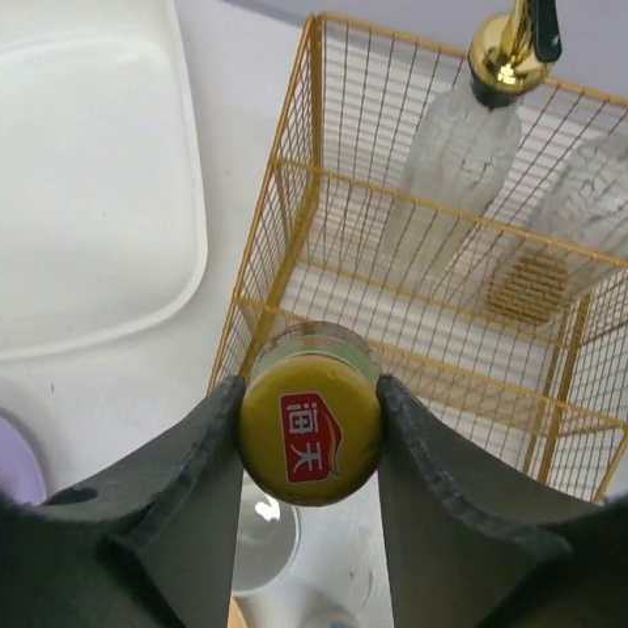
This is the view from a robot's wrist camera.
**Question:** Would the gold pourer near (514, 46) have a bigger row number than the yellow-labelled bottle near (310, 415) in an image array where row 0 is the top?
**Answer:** no

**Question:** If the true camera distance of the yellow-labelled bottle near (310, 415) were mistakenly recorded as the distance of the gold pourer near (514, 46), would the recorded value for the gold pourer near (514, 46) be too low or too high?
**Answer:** too low

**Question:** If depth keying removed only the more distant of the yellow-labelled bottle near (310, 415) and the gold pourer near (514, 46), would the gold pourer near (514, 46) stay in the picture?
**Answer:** no

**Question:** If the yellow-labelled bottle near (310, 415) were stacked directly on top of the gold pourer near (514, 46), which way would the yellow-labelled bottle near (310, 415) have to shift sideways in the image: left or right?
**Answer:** right

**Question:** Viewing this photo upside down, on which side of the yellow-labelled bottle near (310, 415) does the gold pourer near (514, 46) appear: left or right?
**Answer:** left

